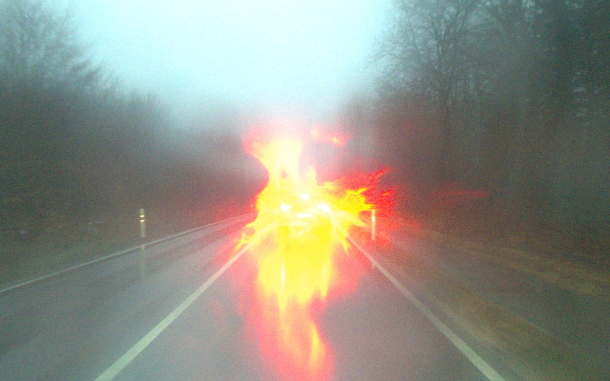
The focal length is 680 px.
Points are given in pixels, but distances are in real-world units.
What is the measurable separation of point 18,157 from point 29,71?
12.7 feet

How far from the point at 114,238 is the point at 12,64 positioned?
11.1 meters

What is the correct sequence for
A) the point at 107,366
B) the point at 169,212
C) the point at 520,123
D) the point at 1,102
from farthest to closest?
the point at 520,123 > the point at 1,102 > the point at 169,212 > the point at 107,366

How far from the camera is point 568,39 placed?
24.9 m

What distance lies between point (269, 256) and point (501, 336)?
13958 mm

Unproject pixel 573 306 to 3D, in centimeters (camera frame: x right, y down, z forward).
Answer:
(980, 403, 2455)

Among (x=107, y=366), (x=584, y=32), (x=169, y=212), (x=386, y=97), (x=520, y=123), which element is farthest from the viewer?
(x=386, y=97)

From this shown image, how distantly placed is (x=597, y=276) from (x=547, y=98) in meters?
12.6

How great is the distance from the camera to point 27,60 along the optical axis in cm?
3029

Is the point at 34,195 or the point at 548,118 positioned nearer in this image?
the point at 548,118

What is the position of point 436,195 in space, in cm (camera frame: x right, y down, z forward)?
(852, 29, 4368)

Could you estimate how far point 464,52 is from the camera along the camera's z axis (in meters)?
24.6

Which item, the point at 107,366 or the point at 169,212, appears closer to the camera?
the point at 107,366

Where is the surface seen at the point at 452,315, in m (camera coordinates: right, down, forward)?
(2.02, 1.64, 9.25)

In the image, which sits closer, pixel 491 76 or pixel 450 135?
pixel 491 76

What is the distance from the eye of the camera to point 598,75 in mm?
21742

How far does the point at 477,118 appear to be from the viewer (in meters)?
36.7

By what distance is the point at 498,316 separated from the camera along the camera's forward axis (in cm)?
869

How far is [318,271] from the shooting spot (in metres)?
21.2

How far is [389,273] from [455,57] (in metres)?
13.0

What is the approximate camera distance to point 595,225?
2330 cm

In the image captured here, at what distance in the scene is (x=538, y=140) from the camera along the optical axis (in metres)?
34.4

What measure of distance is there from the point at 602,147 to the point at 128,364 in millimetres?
19788
